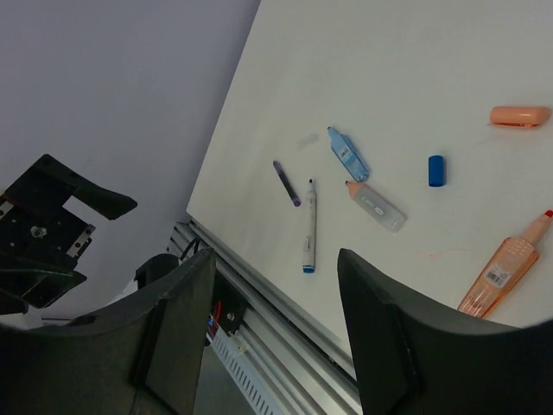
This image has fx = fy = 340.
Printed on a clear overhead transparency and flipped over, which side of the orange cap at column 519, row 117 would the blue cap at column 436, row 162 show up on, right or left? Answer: right
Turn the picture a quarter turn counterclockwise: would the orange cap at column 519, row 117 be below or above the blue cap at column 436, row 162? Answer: above
